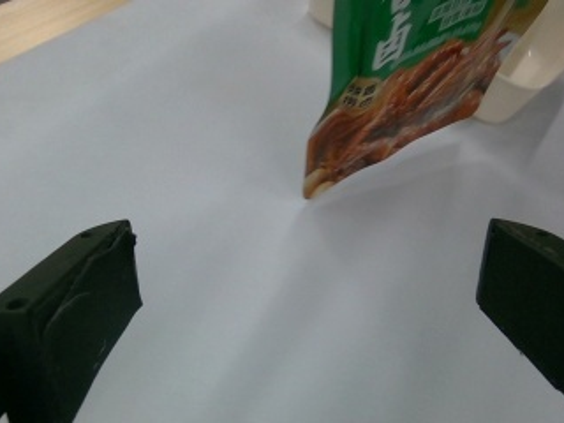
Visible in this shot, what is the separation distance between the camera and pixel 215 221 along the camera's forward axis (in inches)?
10.04

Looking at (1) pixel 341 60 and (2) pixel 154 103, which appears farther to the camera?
(2) pixel 154 103

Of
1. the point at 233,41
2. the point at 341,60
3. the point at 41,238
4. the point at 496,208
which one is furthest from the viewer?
the point at 233,41

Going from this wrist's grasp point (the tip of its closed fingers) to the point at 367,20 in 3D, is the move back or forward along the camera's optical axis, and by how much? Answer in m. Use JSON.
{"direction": "forward", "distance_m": 0.048}

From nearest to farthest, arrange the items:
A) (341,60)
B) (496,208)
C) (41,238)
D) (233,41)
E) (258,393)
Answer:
(341,60) < (258,393) < (41,238) < (496,208) < (233,41)

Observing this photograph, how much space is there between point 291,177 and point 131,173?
113mm

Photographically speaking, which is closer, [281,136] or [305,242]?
[305,242]

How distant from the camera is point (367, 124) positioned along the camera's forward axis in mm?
223

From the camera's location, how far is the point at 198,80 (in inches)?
12.45

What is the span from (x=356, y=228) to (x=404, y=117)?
80 mm

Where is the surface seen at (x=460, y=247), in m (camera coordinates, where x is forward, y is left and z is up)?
(0.275, -0.127, -0.026)

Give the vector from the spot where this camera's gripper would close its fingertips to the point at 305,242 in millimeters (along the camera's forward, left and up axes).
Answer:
(144, -10, -13)

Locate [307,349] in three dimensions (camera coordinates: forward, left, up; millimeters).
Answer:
(223, -15, -81)

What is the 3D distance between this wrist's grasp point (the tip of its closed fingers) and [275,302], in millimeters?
130

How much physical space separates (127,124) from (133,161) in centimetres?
3.5

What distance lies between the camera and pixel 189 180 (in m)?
0.27

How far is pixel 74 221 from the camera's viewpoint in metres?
0.24

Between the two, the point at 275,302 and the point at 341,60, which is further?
the point at 275,302

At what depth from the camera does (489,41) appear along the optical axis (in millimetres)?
229

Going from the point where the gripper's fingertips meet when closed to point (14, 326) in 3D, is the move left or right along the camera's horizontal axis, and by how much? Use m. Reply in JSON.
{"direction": "left", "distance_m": 0.046}

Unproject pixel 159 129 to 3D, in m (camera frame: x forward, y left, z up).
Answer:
(0.285, 0.092, 0.062)

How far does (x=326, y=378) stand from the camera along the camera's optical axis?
8.57 inches

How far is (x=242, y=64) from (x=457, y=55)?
180mm

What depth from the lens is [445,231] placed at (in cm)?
27.9

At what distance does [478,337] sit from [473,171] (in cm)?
13.3

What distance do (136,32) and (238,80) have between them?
105 millimetres

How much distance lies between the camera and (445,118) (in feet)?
0.91
